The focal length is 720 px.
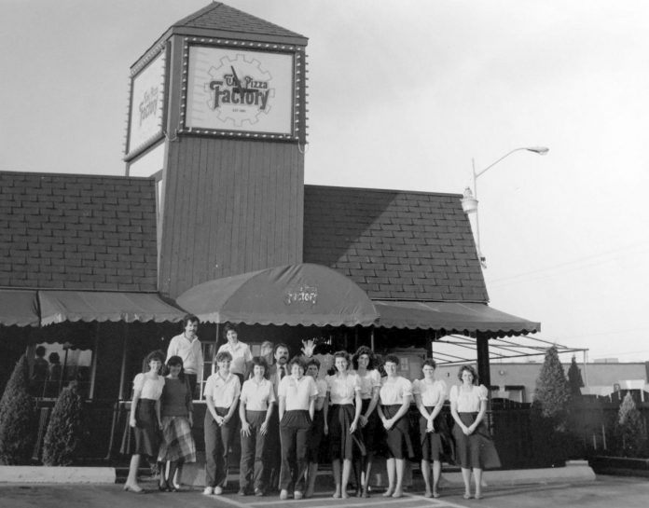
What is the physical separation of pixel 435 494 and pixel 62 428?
520 centimetres

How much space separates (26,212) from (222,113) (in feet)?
13.9

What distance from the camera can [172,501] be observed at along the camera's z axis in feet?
27.6

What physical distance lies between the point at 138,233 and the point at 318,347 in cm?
416

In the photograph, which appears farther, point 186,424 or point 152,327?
point 152,327

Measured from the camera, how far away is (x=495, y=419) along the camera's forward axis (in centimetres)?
1240

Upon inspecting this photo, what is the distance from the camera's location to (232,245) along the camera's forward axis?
14.1 meters

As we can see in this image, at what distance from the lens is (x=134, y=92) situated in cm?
1634

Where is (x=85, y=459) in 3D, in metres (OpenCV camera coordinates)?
(-3.46, 2.96, 10.40)

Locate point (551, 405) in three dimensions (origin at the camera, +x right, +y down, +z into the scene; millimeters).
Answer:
(4028, 2696, 12766)

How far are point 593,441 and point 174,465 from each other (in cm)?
896

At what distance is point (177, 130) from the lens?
46.4 ft

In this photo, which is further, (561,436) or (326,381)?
(561,436)

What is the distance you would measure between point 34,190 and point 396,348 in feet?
25.7

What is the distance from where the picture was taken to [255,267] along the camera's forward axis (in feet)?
46.2

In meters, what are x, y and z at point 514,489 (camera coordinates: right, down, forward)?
(2.75, 3.42, 10.44)

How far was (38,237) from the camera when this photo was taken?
13.4 m

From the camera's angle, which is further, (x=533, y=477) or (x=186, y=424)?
(x=533, y=477)

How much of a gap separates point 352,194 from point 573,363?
6.99m

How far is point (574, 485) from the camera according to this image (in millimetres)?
11133

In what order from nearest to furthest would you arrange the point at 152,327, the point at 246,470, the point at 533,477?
the point at 246,470, the point at 533,477, the point at 152,327

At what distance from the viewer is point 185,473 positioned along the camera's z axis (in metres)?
9.54

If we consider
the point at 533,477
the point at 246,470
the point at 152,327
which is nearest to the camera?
the point at 246,470
